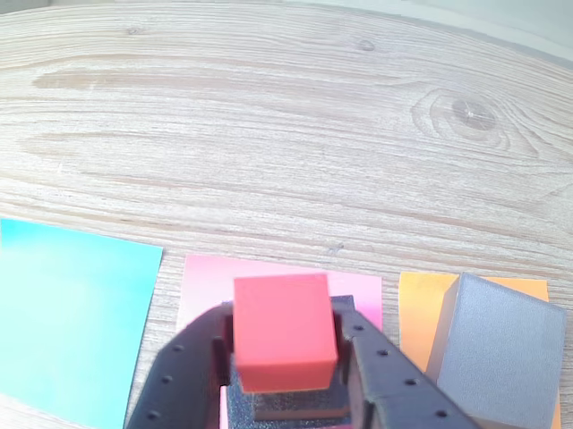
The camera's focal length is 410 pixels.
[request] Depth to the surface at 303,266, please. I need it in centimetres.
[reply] 26.7 cm.
